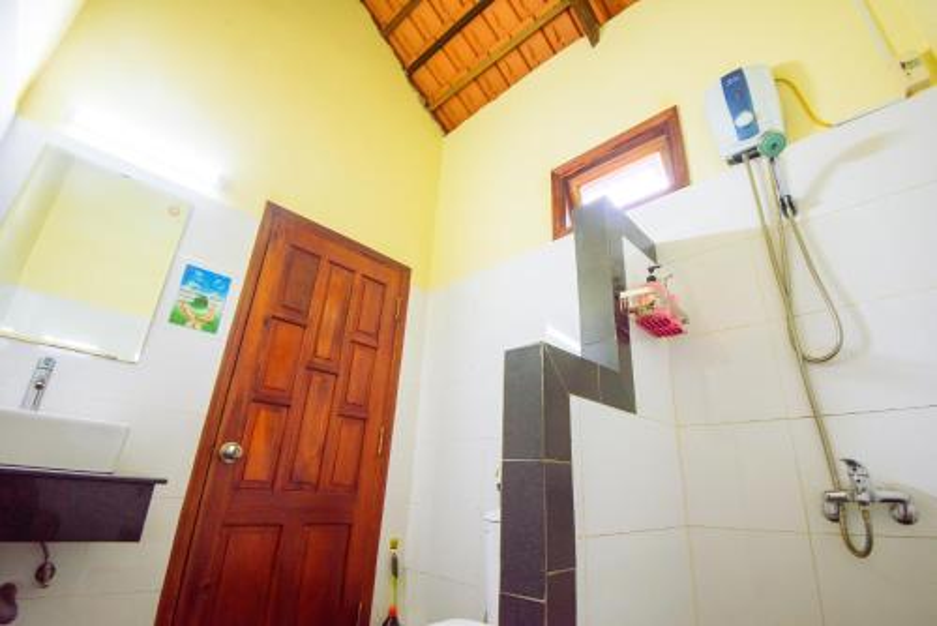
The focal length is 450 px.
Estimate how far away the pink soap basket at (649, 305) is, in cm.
145.8
